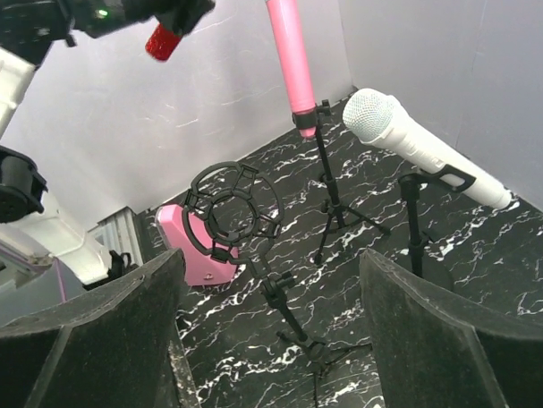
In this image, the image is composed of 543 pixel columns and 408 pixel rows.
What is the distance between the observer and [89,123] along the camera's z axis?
80.6 cm

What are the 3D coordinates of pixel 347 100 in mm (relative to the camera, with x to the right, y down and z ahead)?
(218, -295, 1005)

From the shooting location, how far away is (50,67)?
0.709 m

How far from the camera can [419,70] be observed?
2.468ft

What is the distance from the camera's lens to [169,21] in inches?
17.58

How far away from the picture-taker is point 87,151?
2.772ft

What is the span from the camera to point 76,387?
0.224 feet

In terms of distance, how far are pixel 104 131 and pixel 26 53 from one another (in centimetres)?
48.7

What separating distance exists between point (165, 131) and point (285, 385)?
652mm

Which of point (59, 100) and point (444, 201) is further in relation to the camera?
point (59, 100)

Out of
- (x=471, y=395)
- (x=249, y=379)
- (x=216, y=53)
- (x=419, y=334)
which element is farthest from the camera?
(x=216, y=53)

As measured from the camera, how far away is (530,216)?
632 mm

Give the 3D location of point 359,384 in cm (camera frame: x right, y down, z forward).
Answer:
(13.9, 28.5, 54.5)

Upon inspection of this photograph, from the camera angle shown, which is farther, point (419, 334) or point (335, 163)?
point (335, 163)

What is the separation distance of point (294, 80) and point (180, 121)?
534 millimetres

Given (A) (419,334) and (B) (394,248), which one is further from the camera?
(B) (394,248)

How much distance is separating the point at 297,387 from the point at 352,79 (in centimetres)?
84.3

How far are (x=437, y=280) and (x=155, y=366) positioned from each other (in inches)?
23.19

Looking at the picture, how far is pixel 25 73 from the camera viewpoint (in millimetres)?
381

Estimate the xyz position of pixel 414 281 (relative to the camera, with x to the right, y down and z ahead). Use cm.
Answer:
(4.3, 2.3, 10.5)

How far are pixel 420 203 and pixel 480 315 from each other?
0.691 meters

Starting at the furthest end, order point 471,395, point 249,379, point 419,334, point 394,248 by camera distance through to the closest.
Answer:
point 394,248
point 249,379
point 419,334
point 471,395

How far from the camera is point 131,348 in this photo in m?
0.094
